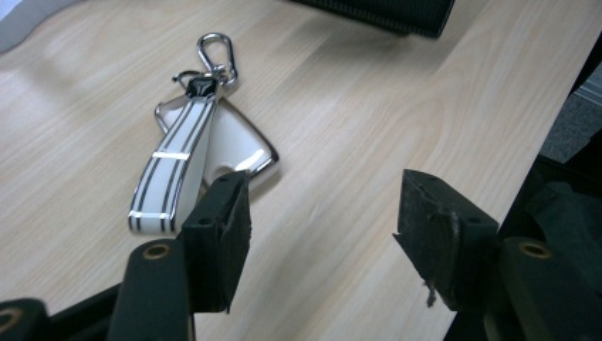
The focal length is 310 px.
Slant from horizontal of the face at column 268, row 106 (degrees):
0
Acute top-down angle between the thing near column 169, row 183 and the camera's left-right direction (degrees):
89
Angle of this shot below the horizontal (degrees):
64
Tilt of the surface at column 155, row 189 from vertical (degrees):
84
